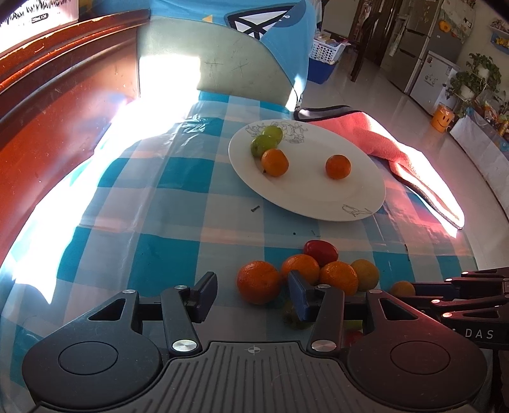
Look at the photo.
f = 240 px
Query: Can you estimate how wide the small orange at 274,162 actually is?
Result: about 2.8 cm
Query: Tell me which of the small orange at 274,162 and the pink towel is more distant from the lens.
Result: the pink towel
